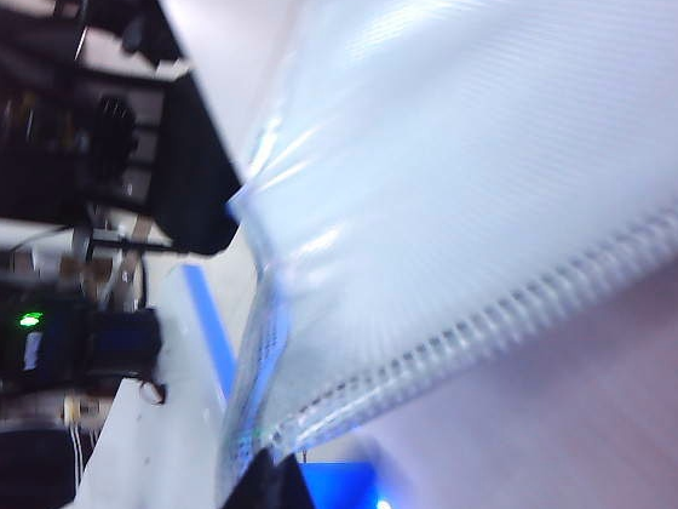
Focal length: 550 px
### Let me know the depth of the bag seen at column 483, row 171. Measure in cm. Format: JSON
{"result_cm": 21.9}

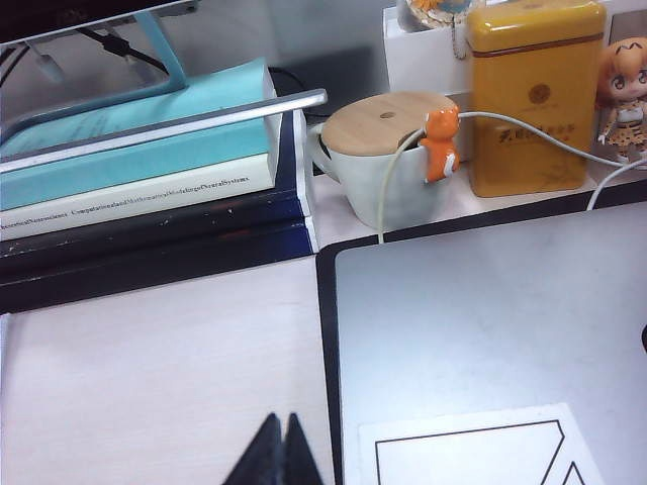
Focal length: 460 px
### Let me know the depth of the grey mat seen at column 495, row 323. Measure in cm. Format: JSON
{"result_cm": 25.4}

